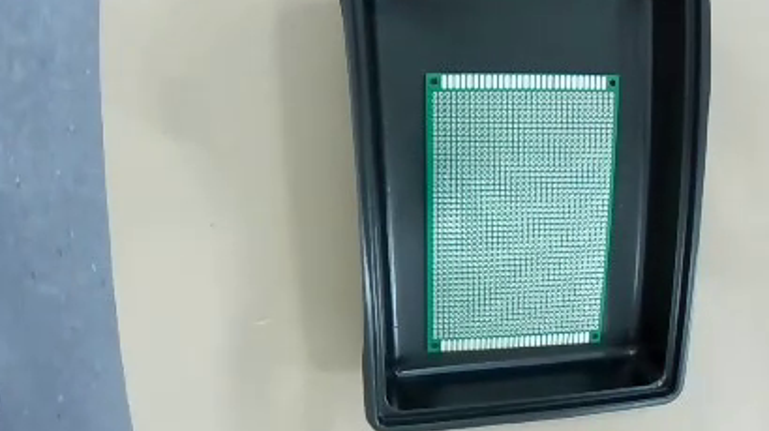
Say the depth of the green board at (x=522, y=214).
A) 117 millimeters
B) 179 millimeters
C) 275 millimeters
D) 422 millimeters
=> C)
I'm wondering whether the green board at (x=522, y=214) is less wide than 40 millimeters.
A) No
B) Yes
=> A)
